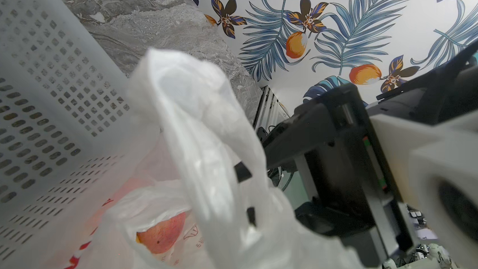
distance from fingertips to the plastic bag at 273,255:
1 in.
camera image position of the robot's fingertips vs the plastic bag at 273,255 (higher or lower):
Higher.
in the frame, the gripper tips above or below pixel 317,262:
Above.
